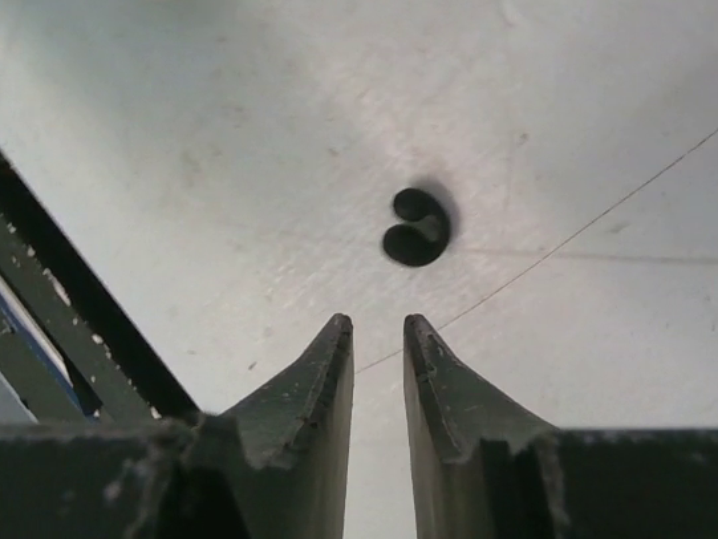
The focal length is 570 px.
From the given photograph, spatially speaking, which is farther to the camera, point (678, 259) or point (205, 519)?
point (678, 259)

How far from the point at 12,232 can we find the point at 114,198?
0.099 meters

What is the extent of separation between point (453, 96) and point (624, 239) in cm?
6.9

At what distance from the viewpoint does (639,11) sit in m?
0.145

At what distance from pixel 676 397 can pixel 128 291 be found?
25.6 centimetres

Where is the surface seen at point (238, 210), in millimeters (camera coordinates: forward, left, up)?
(242, 51, 25)

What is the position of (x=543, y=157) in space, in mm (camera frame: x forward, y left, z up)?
(171, -56, 34)

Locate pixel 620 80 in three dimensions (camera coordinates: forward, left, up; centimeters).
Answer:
(15.3, -7.2, 5.2)

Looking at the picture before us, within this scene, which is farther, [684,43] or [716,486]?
[684,43]

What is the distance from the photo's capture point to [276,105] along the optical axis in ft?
0.698

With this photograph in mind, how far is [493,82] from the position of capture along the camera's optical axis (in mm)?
171

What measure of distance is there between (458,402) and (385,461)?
0.180 meters

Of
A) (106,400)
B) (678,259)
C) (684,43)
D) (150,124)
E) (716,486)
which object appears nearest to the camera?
(716,486)

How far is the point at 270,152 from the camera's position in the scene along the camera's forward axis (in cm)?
22.3

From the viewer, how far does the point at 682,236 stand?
0.160 metres

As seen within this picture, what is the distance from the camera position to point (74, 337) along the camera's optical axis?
343mm

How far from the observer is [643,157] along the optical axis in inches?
6.21

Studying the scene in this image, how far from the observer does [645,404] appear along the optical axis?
0.185 m

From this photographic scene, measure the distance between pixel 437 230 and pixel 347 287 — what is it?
0.171 ft

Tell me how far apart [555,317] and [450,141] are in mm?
68

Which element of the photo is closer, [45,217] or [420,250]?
[420,250]

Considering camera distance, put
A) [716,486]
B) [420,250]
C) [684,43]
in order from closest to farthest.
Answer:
[716,486], [684,43], [420,250]

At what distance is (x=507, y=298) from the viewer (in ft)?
0.642
